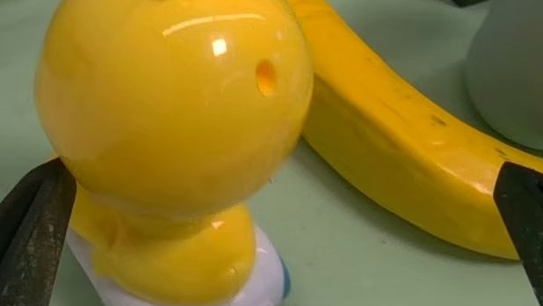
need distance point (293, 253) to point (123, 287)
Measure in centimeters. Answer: 7.2 centimeters
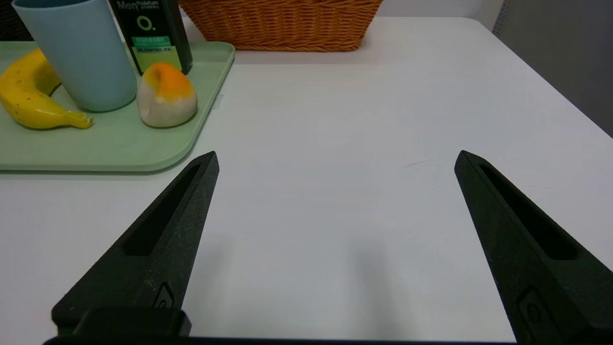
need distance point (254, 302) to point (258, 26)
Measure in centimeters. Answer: 36.7 centimeters
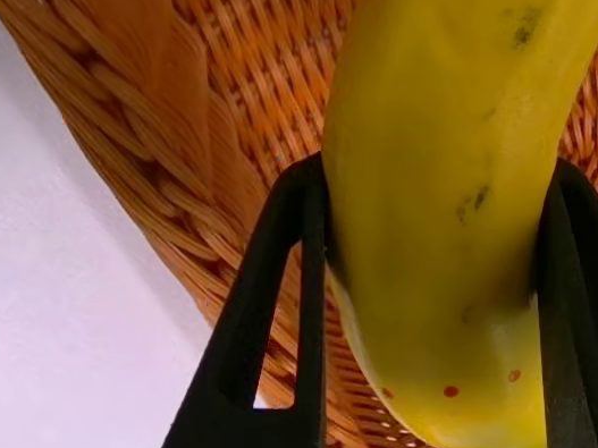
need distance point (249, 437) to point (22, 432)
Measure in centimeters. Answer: 19.3 centimeters
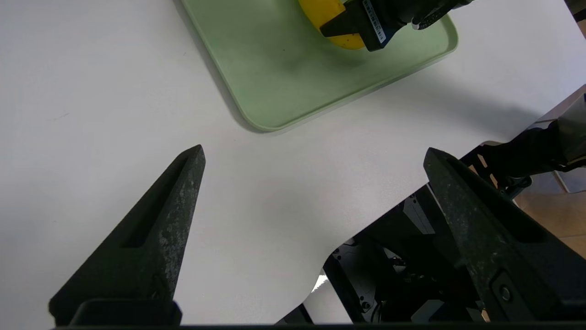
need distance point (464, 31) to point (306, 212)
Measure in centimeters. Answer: 41.6 centimeters
